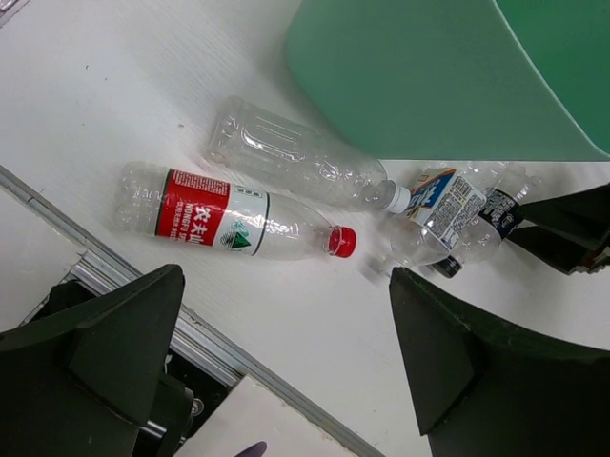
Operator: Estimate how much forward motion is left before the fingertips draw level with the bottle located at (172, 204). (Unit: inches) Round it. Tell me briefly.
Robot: The bottle located at (172, 204): 5 inches.
